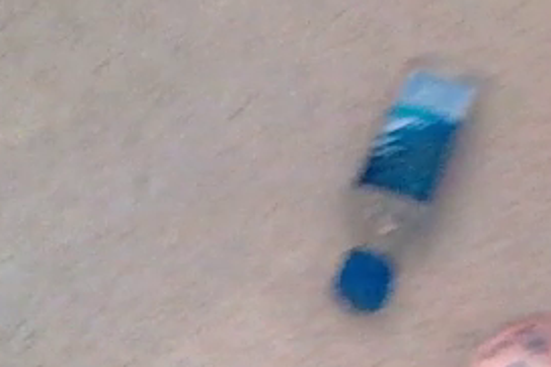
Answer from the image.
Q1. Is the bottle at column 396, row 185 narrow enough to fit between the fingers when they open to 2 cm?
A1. no

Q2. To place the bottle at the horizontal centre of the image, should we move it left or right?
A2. left

